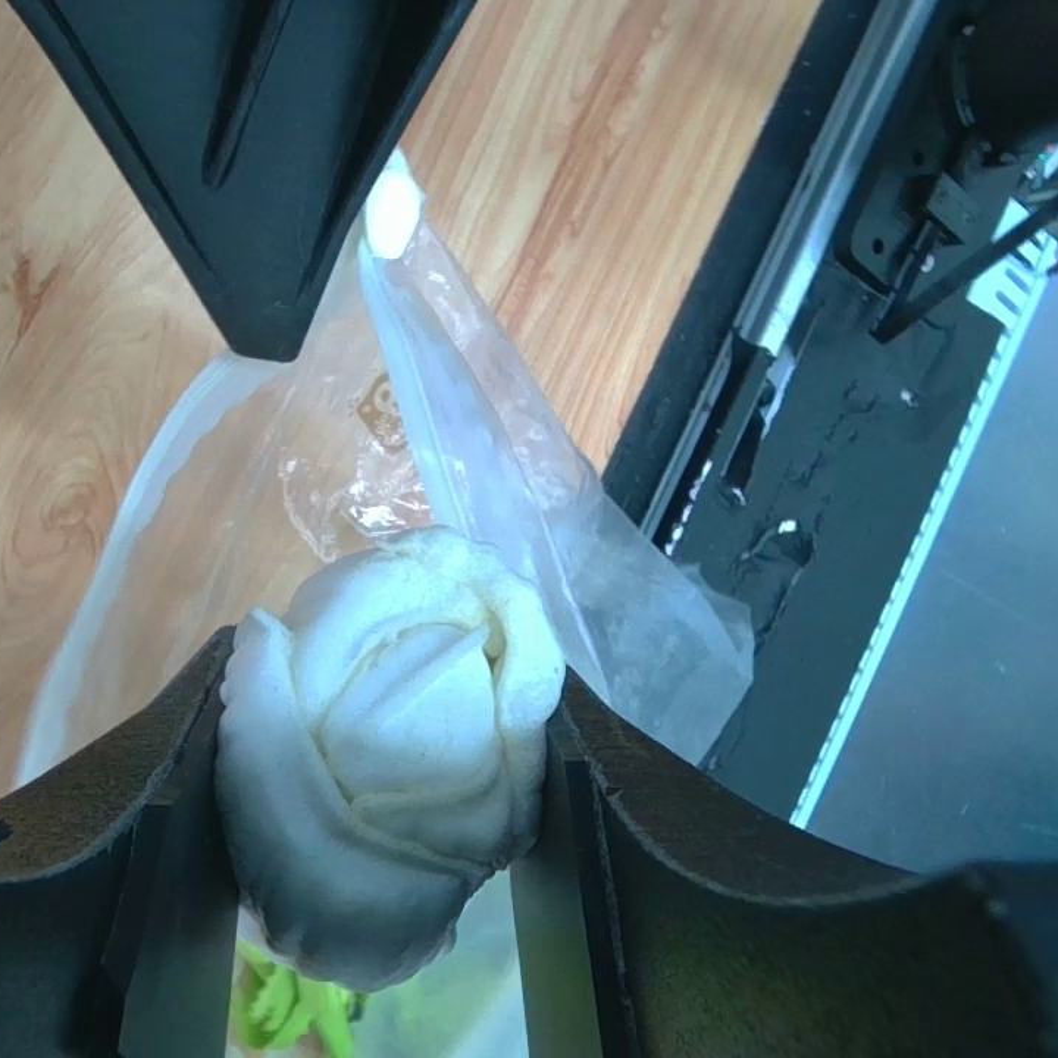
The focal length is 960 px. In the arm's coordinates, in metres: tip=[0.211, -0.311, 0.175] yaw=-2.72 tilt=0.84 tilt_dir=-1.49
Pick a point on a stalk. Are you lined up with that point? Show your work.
Stalk: at (376, 816)
Spot straight below the gripper: (208, 550)
Offset right in the image ≈ -0.016 m (as if seen from straight overhead; perspective puts the point's pixel right of the landing spot)
Offset up in the image ≈ -0.007 m
Image right, in the arm's axes = (cos(yaw), sin(yaw)) = (cos(-2.72), sin(-2.72)) = (-0.912, -0.409)
Image up, in the arm's axes = (-sin(yaw), cos(yaw)) = (0.409, -0.912)
Move = offset right × image right + offset up × image up = -0.016 × (-0.912, -0.409) + (-0.007) × (0.409, -0.912) = (0.012, 0.013) m
Target = tip + move = (0.211, -0.311) + (0.012, 0.013) = (0.223, -0.298) m
Length of the move = √(0.012² + 0.013²) = 0.018 m
Lined up (within 0.02 m)? 0.018 < 0.02, so yes
